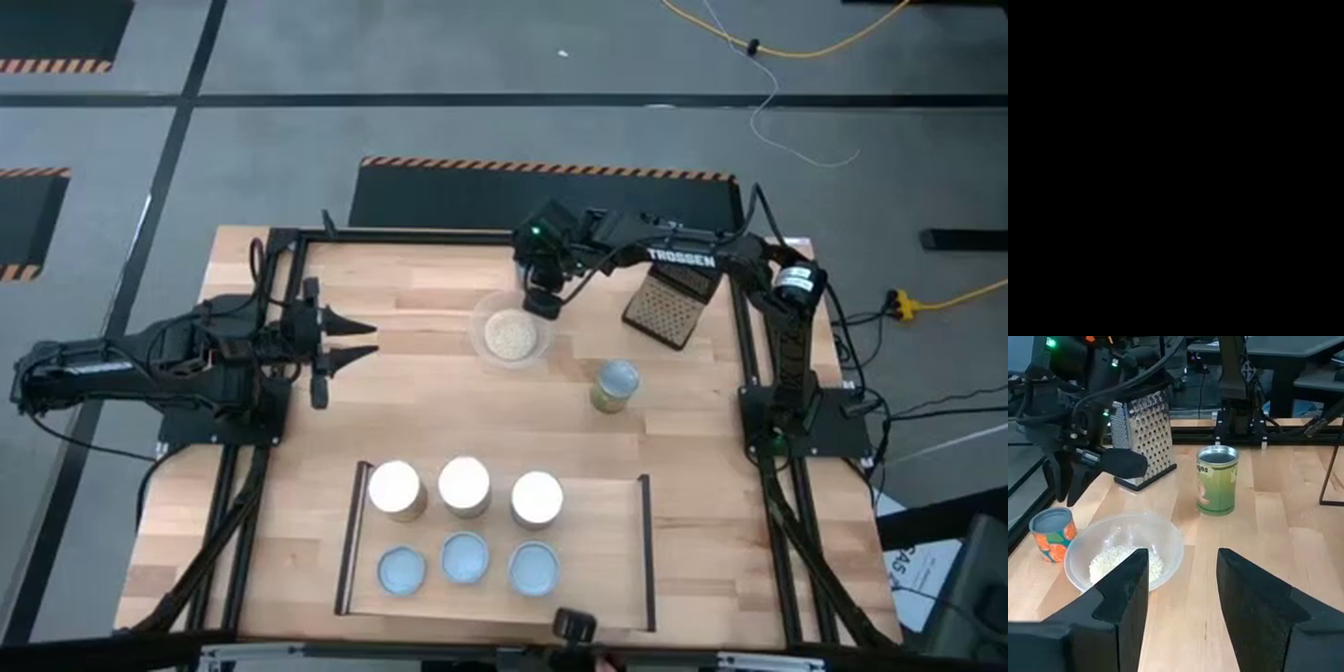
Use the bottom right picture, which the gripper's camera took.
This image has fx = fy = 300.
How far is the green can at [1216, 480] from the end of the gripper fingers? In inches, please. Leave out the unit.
15.0

